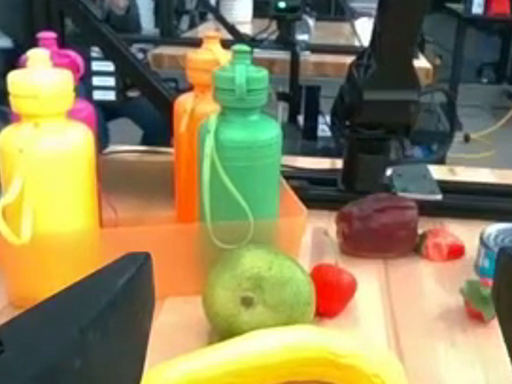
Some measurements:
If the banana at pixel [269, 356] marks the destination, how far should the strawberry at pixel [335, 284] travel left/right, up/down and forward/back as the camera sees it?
Left 5.1 centimetres; down 3.0 centimetres; back 9.5 centimetres.
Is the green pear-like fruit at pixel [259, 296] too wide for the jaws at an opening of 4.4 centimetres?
Yes.
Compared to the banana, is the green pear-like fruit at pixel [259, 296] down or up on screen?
Up.
